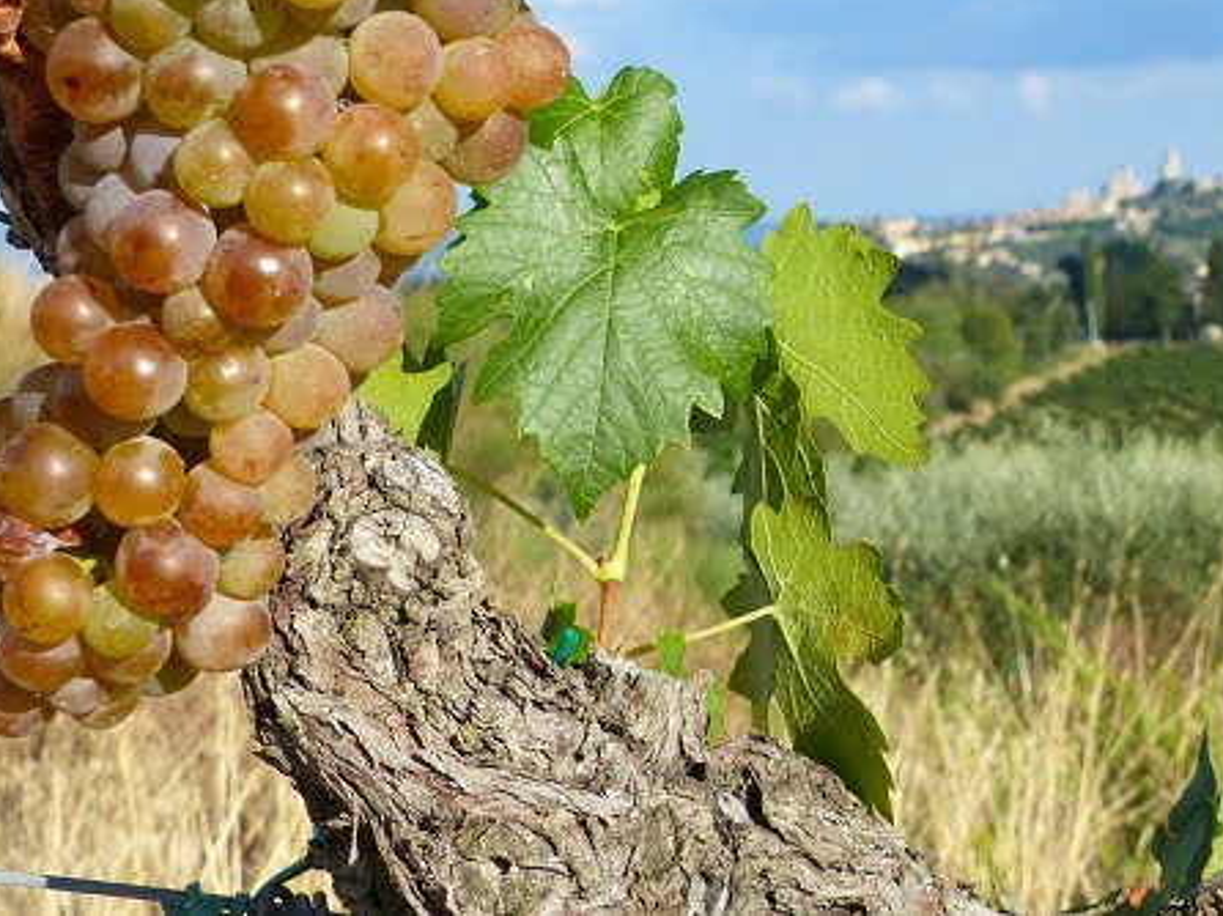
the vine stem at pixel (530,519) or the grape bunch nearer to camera grape bunch
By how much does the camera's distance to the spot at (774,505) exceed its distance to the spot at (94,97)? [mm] 155
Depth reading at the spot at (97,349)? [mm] 482
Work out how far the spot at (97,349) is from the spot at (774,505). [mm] 185
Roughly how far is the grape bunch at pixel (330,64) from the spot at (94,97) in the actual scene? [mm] 34
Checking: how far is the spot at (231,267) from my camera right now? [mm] 482
